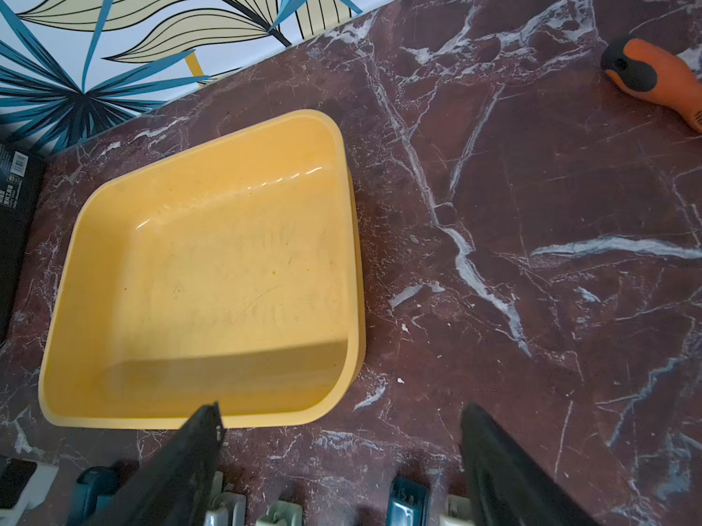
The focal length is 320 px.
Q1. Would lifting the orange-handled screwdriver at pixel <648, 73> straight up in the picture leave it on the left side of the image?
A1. No

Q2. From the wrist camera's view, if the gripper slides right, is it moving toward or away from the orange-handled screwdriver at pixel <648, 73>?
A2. Toward

